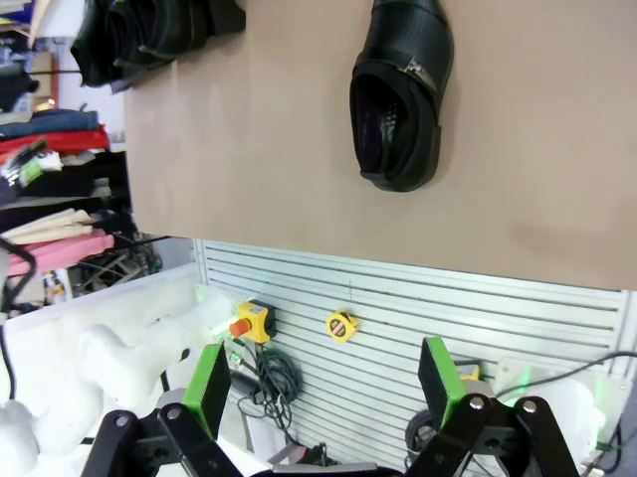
<question>How wide is the yellow tape measure at (341, 325), so I know how far to open the claw, in cm?</question>
<answer>5.5 centimeters</answer>
<question>So which is further, the shoe at (405, 60) or the yellow tape measure at (341, 325)?</question>
<answer>the yellow tape measure</answer>
